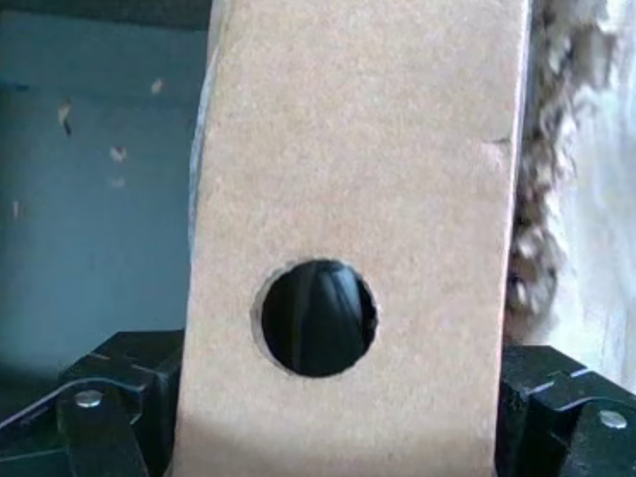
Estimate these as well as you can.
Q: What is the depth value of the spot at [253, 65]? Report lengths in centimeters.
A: 12 cm
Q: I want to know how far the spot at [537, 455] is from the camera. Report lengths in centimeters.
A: 12 cm
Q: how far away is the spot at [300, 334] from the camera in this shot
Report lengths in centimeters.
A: 12 cm
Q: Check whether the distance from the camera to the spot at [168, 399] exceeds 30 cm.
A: no
